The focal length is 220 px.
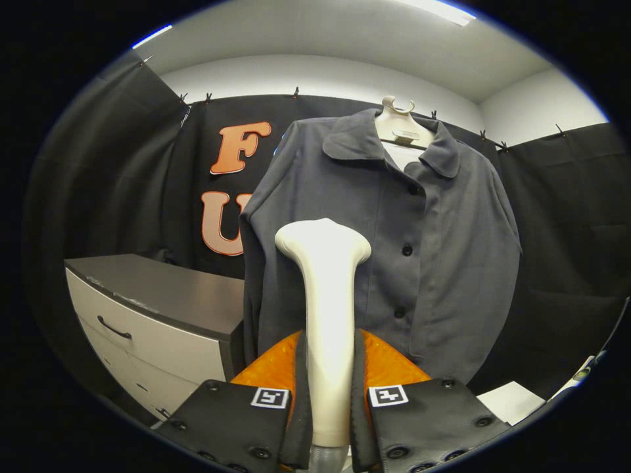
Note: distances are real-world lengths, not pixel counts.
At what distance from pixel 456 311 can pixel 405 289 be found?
0.338 feet

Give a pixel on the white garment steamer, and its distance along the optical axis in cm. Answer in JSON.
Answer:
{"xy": [326, 302], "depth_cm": 12.8}

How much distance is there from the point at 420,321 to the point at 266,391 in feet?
0.820

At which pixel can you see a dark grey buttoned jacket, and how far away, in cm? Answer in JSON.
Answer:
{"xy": [431, 249], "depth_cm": 25.5}

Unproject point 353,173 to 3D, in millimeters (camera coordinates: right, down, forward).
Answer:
(50, -99, 278)

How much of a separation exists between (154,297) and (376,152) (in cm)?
43.1

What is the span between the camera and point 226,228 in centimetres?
89.1

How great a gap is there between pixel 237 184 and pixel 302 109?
556mm

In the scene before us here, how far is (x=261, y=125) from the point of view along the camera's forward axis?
2.987 feet

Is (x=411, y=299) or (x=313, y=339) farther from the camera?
(x=411, y=299)

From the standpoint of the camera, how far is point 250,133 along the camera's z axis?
0.912m

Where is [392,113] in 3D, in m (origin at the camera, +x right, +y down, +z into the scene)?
(0.140, -0.270, 0.326)

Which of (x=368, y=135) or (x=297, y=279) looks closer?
(x=297, y=279)

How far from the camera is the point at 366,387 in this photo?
6.7 centimetres

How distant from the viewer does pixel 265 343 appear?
23.2cm

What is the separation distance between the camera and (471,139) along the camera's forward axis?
928 millimetres

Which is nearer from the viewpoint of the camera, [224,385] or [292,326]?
[224,385]

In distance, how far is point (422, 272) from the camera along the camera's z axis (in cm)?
25.0

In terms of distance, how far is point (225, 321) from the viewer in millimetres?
263
